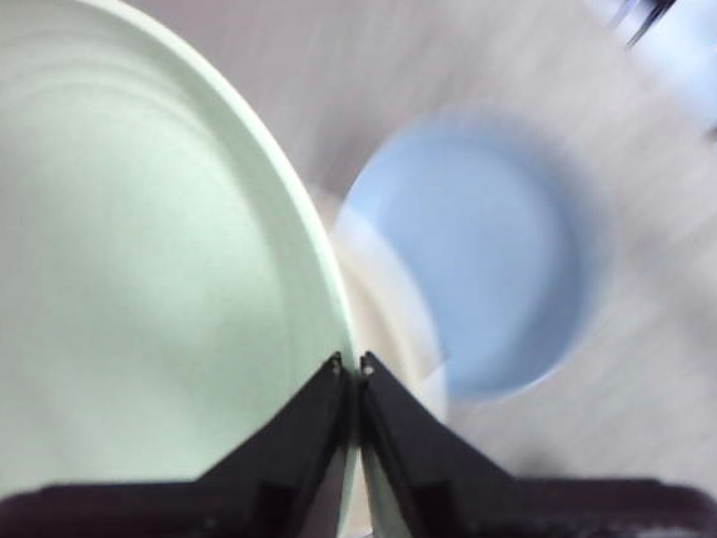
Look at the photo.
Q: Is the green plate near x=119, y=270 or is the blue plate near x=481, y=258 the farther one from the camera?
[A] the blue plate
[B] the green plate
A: A
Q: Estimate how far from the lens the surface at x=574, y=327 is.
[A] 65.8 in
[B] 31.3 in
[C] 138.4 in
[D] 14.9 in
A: D
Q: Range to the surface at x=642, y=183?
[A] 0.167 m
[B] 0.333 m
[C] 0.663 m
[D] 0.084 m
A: C
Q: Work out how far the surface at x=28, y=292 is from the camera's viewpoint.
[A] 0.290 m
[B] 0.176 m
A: B
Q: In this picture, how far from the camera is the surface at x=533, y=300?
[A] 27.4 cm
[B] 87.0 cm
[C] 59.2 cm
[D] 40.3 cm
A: D
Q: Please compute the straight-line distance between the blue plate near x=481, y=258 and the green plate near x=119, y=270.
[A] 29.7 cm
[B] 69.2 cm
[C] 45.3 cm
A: A
